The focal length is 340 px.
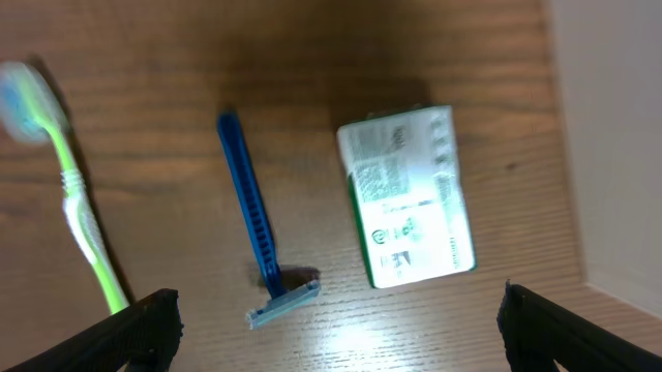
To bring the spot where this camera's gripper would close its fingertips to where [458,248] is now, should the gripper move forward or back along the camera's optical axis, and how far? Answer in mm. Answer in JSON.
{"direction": "forward", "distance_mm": 73}

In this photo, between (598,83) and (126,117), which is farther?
(126,117)

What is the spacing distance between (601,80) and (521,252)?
100 mm

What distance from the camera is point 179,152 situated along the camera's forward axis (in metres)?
0.19

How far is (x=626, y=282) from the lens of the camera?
17.1 cm

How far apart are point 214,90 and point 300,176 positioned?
67mm

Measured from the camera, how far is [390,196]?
165 millimetres

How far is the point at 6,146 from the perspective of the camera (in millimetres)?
185

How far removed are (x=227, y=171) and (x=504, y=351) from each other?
0.20 m

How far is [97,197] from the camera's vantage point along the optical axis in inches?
7.41

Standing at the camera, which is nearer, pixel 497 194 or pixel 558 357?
pixel 558 357

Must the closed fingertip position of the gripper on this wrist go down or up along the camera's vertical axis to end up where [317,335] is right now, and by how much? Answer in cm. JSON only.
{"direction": "down", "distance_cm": 5.4}

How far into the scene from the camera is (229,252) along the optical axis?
7.56 inches

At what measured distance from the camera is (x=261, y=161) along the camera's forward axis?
0.622 ft

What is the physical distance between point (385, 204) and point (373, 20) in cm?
10.4

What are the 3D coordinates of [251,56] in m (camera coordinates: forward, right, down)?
(0.186, -0.045, -0.073)

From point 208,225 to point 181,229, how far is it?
16mm

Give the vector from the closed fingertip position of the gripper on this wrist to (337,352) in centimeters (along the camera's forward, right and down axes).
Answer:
(10.3, 0.3, 6.5)

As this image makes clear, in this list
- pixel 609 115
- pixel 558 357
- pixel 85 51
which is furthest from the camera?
pixel 85 51

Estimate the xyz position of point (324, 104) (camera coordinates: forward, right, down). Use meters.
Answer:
(0.189, -0.005, -0.046)

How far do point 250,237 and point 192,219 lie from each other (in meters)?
0.04

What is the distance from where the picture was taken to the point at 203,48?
0.18 metres

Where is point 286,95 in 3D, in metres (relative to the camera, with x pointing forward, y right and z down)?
(0.188, -0.027, -0.051)

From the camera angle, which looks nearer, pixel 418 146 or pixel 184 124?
pixel 418 146

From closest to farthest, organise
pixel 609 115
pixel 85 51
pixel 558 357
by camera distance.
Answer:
pixel 558 357, pixel 609 115, pixel 85 51

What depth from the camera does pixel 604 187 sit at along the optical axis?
0.569 ft

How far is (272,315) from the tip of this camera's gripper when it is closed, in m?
0.09
